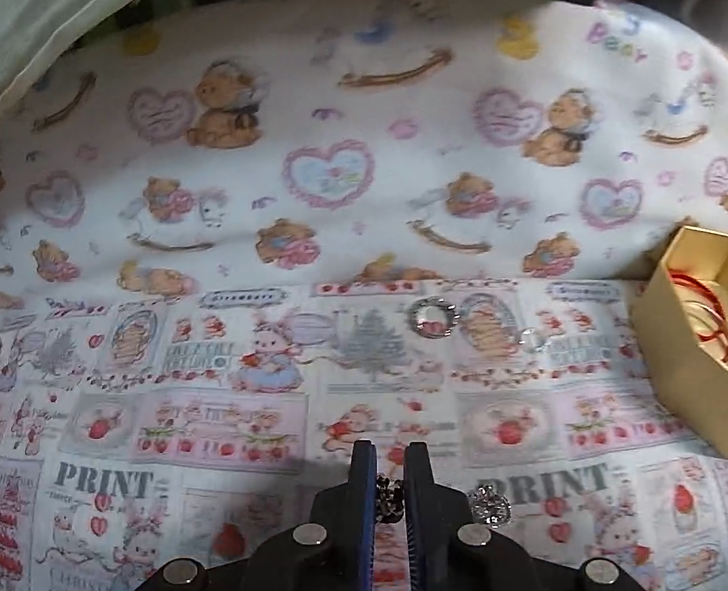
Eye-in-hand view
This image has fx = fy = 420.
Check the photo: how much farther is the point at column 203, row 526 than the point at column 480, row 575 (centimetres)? 5.9
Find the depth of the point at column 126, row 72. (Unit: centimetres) 12.2
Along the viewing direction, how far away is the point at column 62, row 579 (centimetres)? 10.4
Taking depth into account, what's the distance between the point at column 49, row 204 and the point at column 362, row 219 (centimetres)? 15.5
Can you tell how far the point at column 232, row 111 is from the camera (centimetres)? 14.2
